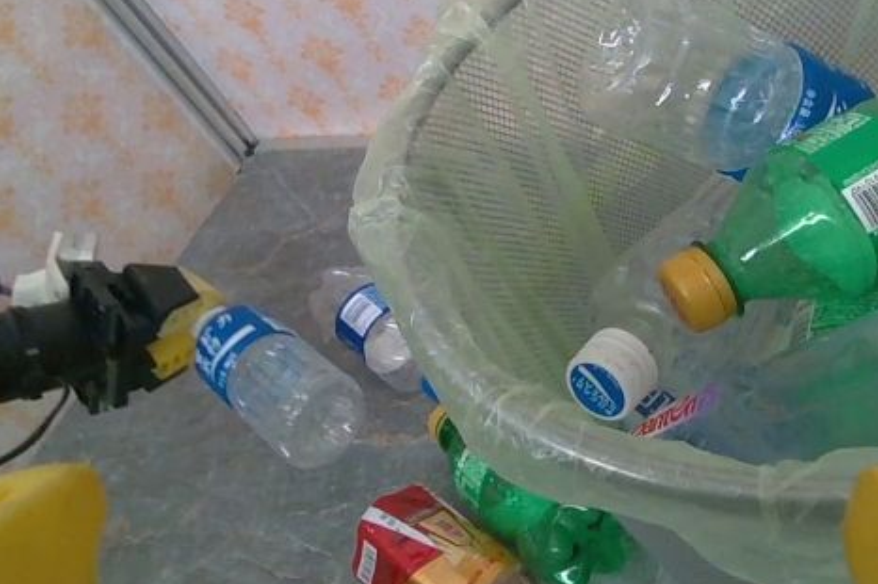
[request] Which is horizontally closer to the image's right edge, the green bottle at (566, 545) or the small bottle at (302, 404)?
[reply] The green bottle.
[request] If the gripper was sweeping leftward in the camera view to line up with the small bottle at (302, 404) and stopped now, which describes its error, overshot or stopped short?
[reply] Stopped short.
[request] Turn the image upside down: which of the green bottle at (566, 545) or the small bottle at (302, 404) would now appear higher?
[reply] The green bottle.
